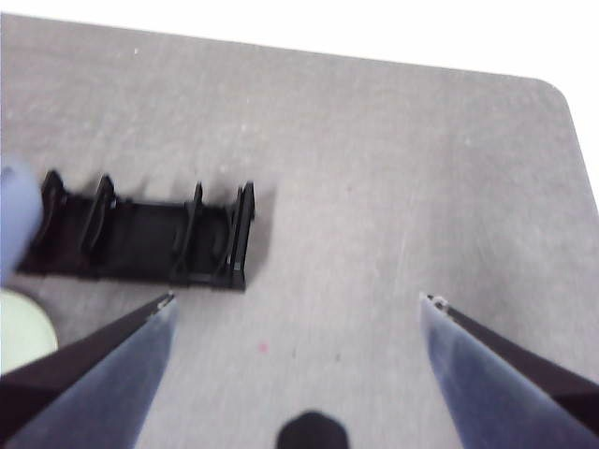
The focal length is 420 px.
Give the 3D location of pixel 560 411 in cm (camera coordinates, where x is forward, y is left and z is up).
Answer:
(7.4, -4.4, -3.3)

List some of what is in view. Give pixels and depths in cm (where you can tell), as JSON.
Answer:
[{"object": "rack", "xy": [141, 235], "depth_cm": 54.2}, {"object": "blue plate", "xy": [14, 220]}]

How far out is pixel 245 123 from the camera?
0.653 m

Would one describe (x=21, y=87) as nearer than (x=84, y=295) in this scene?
No

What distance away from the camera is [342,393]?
1.567 feet

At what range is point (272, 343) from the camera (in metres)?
0.497

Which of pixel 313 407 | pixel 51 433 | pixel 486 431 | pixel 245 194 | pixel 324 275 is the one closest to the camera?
pixel 51 433

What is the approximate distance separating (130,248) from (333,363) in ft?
0.944

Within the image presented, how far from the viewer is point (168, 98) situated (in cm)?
66.4

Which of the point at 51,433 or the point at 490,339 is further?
the point at 490,339

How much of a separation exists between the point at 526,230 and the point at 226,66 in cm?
53.3

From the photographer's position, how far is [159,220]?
21.83 inches

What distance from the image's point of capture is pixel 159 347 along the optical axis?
112mm

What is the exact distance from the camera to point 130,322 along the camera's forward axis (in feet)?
0.338

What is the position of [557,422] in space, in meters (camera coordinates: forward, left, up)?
(0.075, -0.044, -0.035)

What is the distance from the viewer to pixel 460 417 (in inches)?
4.24

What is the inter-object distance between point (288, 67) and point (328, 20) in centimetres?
9.8

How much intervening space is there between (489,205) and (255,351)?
0.389 meters
